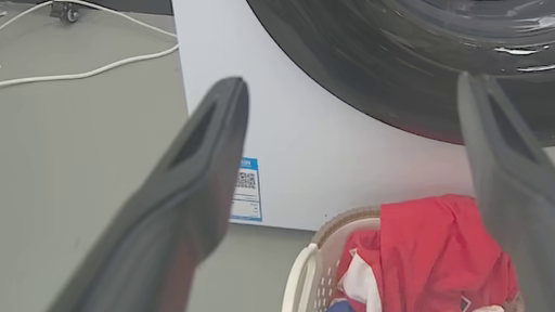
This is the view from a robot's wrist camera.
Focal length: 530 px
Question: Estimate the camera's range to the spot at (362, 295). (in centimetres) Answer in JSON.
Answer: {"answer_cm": 53.1}

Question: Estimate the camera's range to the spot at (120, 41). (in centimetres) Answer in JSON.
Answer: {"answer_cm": 115.7}

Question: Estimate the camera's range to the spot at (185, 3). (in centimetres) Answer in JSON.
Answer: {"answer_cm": 52.0}

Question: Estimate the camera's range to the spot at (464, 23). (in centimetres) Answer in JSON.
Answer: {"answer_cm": 48.4}

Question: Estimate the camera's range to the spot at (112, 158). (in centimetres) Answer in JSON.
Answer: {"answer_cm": 88.7}

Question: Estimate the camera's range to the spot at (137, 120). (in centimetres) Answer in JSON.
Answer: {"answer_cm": 95.5}

